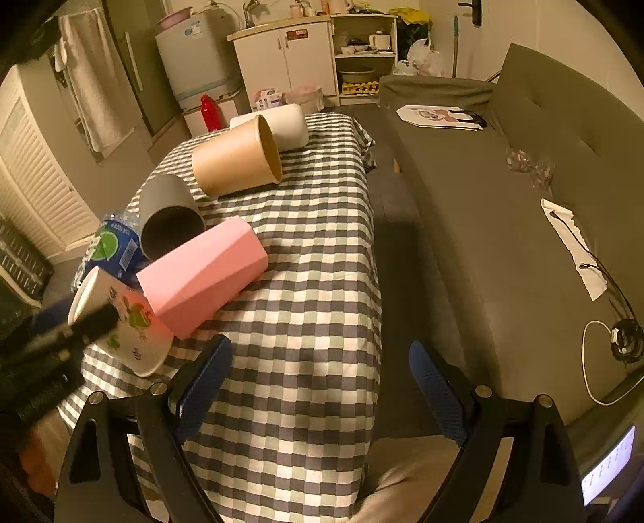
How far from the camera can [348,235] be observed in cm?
22.4

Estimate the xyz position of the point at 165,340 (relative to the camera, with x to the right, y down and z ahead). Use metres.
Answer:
(-0.126, 0.057, 0.166)

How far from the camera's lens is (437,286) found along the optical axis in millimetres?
751

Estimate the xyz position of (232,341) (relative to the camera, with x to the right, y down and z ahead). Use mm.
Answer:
(-70, 55, 180)

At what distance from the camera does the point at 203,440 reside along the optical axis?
13.5 cm

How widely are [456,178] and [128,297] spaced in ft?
2.371

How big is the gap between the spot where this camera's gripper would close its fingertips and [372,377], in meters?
0.060

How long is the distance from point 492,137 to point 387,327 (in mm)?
839

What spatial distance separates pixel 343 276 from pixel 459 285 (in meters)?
0.389

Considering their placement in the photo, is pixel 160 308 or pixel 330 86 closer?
pixel 160 308

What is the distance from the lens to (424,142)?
690 mm

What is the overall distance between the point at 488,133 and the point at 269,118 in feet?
3.017

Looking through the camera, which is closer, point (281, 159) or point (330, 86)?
point (281, 159)

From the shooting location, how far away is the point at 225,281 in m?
0.171

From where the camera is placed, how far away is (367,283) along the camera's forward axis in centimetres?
19.9

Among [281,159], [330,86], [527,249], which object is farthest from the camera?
[330,86]

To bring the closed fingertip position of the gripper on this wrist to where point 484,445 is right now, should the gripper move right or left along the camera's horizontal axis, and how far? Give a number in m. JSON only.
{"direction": "right", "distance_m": 0.043}

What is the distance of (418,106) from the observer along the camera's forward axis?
2.744 ft

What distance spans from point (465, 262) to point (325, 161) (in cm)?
34.8

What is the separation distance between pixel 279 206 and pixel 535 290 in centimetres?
51.1

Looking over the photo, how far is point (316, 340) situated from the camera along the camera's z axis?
172mm

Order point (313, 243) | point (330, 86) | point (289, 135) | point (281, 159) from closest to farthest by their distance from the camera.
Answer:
point (313, 243), point (289, 135), point (281, 159), point (330, 86)

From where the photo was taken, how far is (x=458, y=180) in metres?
0.571

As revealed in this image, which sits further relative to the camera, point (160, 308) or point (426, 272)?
point (426, 272)

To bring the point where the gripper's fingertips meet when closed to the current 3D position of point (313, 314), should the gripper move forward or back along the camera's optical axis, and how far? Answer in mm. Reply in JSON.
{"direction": "forward", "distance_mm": 54}

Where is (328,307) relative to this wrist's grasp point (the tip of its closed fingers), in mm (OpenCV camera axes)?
(4, -8, 56)

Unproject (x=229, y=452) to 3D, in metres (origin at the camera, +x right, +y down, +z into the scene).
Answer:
(-0.065, 0.128, 0.130)
